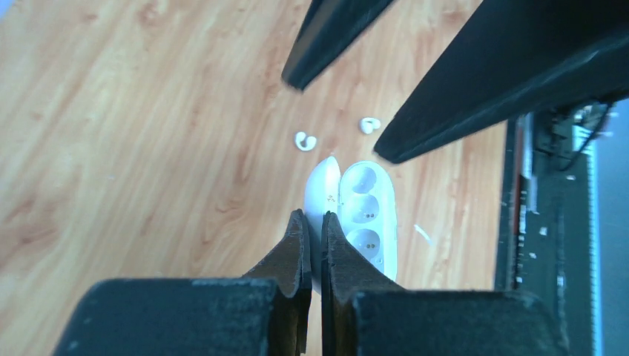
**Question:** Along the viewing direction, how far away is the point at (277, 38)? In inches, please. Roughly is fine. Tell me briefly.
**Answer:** The depth of the point at (277, 38) is 18 inches.

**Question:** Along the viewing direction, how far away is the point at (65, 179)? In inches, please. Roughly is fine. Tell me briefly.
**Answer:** The depth of the point at (65, 179) is 14 inches.

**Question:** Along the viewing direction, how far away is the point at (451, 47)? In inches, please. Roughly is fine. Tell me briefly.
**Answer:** The depth of the point at (451, 47) is 4 inches.

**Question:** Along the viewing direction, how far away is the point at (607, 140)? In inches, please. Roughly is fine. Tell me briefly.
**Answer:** The depth of the point at (607, 140) is 21 inches.

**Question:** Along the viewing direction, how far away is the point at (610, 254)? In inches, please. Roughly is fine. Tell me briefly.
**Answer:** The depth of the point at (610, 254) is 19 inches.

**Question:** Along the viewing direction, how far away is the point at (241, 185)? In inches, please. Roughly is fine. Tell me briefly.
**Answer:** The depth of the point at (241, 185) is 16 inches.

